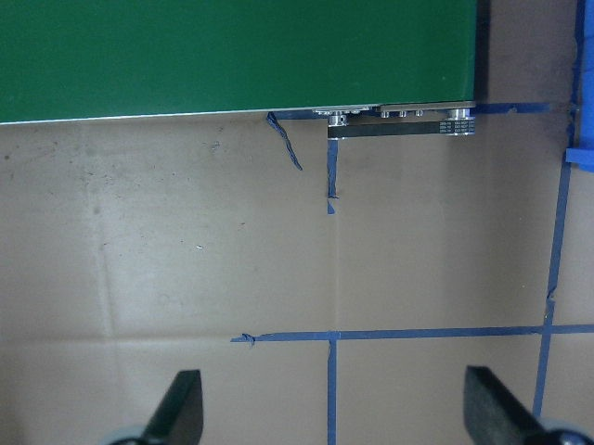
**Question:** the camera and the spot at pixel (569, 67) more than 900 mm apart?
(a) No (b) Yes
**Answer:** a

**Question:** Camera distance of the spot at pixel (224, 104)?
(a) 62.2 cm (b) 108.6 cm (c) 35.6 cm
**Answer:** c

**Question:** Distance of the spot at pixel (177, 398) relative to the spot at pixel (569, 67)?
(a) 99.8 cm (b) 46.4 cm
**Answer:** b

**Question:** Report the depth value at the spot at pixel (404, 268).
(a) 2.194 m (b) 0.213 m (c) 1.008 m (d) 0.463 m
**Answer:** d

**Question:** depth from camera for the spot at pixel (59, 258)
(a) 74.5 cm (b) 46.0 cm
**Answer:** b

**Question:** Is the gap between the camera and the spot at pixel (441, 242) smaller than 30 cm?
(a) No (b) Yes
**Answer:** a

